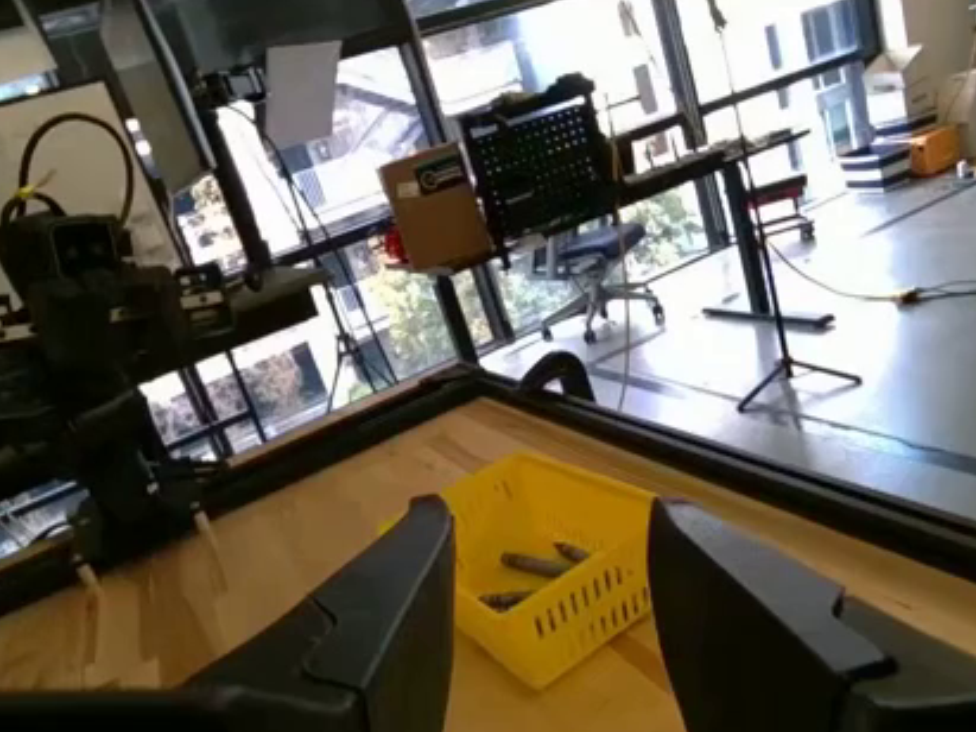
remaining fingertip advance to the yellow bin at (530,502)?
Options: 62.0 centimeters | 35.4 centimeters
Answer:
35.4 centimeters
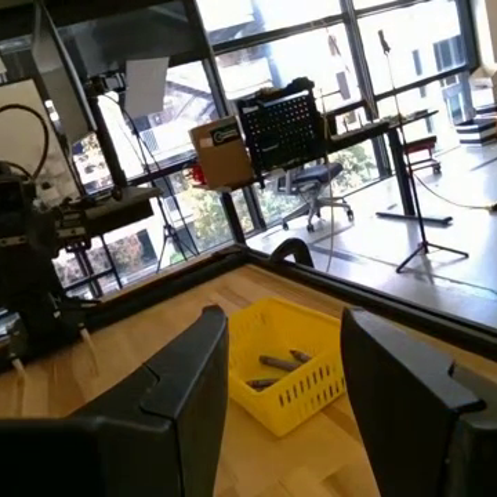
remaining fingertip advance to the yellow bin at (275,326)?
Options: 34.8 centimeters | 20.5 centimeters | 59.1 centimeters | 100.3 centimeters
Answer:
34.8 centimeters
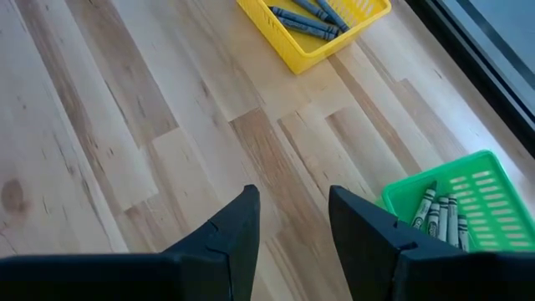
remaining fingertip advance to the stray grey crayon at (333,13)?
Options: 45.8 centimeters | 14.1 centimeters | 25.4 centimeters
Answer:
25.4 centimeters
